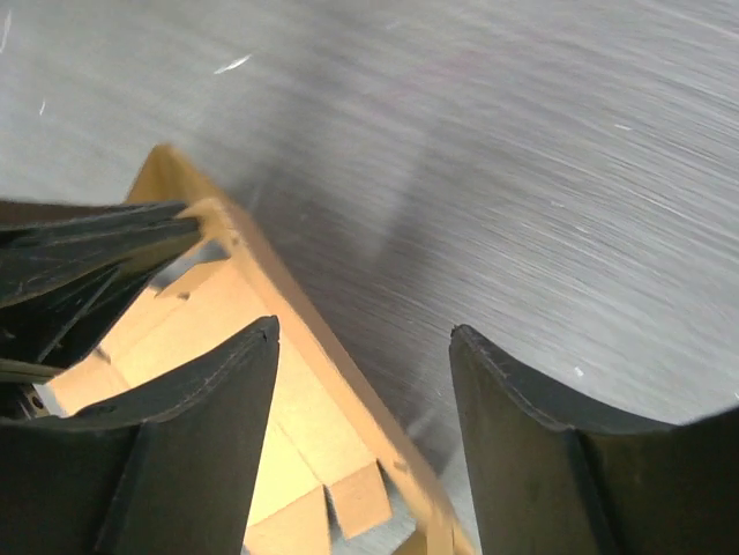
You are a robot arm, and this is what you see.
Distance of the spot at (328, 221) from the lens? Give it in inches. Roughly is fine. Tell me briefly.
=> In this image, the depth of the spot at (328, 221) is roughly 12 inches.
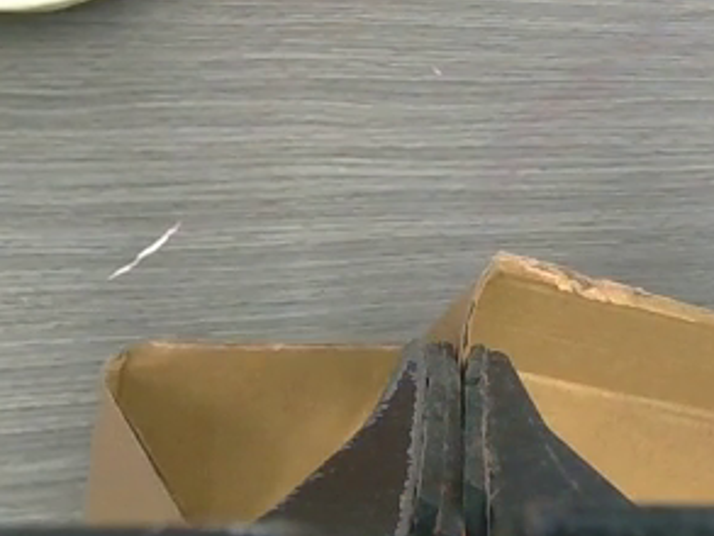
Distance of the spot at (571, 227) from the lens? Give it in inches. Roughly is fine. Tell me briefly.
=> In this image, the depth of the spot at (571, 227) is roughly 12 inches.
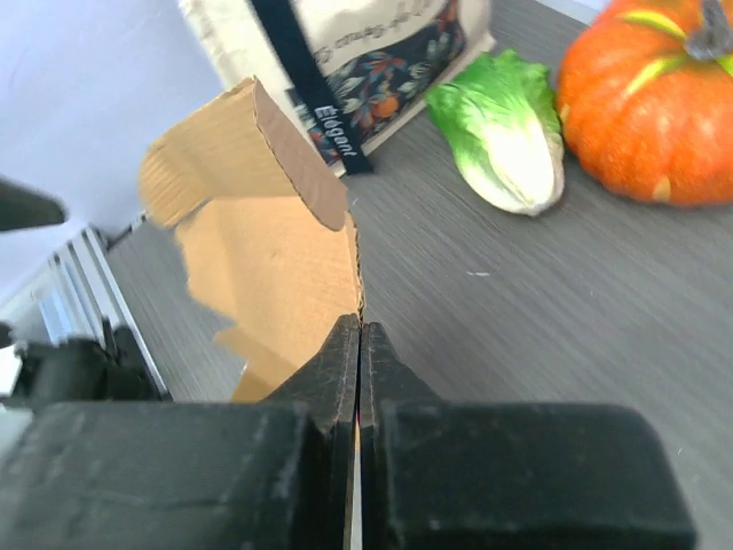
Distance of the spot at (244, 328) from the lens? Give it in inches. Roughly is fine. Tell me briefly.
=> In this image, the depth of the spot at (244, 328) is roughly 11 inches.
